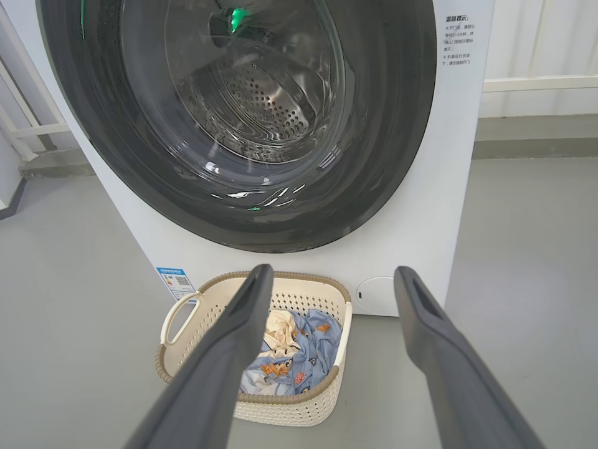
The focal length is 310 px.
- For this photo, is the spot at (517, 177) or the spot at (516, 271) closer to the camera?
- the spot at (516, 271)
- What's the range from the camera to the spot at (392, 362) in millimeters? No need to be exact. Say it as you would aloud.
- five hundred fourteen millimetres
- delta depth the spot at (579, 19) vs the spot at (208, 99) in millimeters? No need to be exact. Say it as you would aloud.
- three hundred seventy-eight millimetres
- If you measured straight from the spot at (208, 99) to the spot at (78, 98) with a ruler, what would you get in millimeters? No need to be exact. Say it as you would aloud.
- one hundred sixty-three millimetres
- So how far away from us is the spot at (541, 169) in this picture in millimeters? No need to be exact. Say it as you would aloud.
- nine hundred twenty-nine millimetres
- Work out how far the spot at (78, 98) is from the camera's viewpoint. (in millimeters) No need to be exact. Say it as you would aloud.
- four hundred ten millimetres
